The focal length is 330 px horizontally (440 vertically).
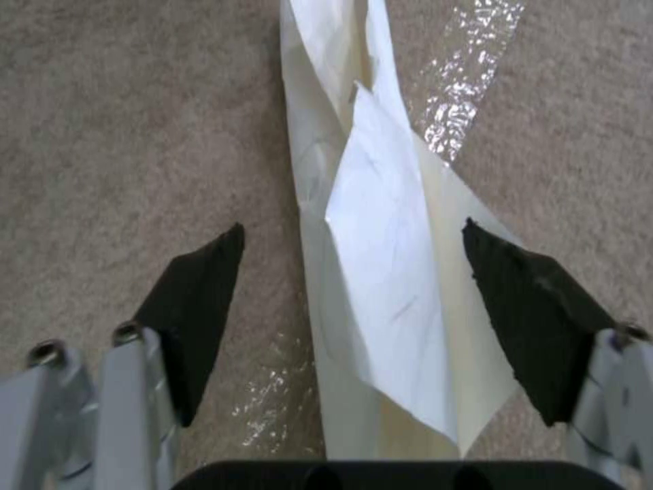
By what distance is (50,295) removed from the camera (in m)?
0.176

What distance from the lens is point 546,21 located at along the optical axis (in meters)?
0.231

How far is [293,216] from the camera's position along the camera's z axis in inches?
7.42

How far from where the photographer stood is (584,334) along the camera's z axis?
78 mm

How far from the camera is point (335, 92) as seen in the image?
16.8 cm

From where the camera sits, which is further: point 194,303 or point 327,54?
point 327,54

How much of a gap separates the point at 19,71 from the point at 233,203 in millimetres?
182

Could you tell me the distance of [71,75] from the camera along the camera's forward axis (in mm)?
230

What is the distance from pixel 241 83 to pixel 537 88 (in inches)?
7.63

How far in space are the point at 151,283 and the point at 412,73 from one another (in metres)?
0.187

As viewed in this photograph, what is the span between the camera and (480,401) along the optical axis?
5.90 inches

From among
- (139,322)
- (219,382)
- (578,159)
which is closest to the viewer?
(139,322)

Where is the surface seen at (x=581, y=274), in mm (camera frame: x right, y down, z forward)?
(132, 12, 169)

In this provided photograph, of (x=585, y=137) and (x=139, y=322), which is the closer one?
(x=139, y=322)

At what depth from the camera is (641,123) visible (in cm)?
19.9

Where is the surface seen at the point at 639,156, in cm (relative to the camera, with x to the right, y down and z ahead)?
(18.3, -3.8, 19.1)

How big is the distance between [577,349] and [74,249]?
229 mm

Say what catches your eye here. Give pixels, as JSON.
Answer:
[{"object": "paper", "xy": [381, 286]}]
